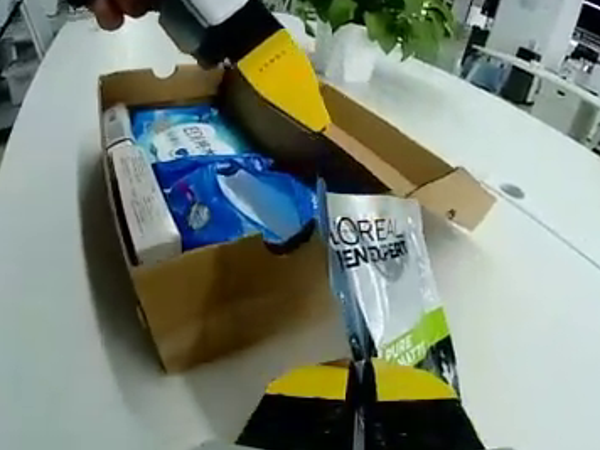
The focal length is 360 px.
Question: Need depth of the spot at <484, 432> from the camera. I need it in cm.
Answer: roughly 17.3 cm

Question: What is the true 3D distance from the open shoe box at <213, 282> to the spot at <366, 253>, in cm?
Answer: roughly 7.3 cm

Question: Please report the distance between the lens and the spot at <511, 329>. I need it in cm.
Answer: roughly 24.2 cm

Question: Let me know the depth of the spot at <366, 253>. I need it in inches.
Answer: roughly 5.0 in

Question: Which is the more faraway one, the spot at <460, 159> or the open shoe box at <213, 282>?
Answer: the spot at <460, 159>

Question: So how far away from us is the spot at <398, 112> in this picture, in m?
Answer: roughly 0.604 m

